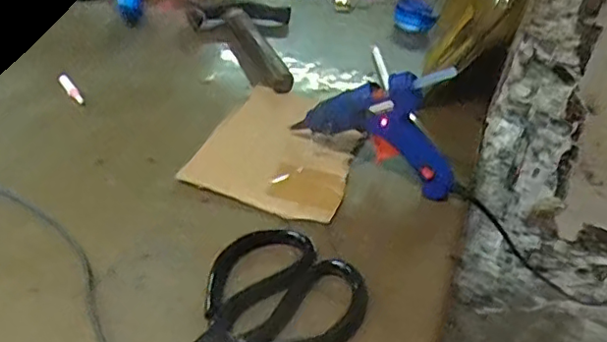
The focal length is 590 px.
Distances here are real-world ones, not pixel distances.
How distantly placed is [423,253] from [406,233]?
23 millimetres

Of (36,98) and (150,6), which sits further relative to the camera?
(150,6)

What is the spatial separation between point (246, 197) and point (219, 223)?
3.4 cm

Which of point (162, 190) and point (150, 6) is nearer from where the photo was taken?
point (162, 190)

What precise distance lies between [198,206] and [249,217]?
1.59 inches

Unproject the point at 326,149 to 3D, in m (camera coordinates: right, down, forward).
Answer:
(0.020, -0.018, 0.519)

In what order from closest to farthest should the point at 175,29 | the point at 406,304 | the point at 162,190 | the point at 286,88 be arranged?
the point at 406,304 < the point at 162,190 < the point at 286,88 < the point at 175,29

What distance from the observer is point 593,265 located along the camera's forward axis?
0.534 metres

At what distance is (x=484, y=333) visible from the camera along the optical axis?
2.086 feet

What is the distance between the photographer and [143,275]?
399 mm

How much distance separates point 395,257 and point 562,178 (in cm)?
17.0

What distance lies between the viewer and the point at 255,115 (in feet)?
1.823

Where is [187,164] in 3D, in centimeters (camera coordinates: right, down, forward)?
(-9.6, -0.5, 48.9)

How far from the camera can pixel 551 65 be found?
1.519 ft

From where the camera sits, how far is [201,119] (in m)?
0.543

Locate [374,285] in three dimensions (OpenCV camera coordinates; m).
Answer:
(0.049, 0.079, 0.413)

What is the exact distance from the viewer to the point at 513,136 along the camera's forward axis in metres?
0.561

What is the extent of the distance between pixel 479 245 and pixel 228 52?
12.81 inches

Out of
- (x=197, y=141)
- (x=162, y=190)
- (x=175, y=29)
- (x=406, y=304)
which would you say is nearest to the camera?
(x=406, y=304)

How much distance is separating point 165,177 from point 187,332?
0.155 m

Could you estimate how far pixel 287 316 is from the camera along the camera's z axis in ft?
1.236

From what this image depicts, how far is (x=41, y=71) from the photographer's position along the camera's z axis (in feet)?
1.933
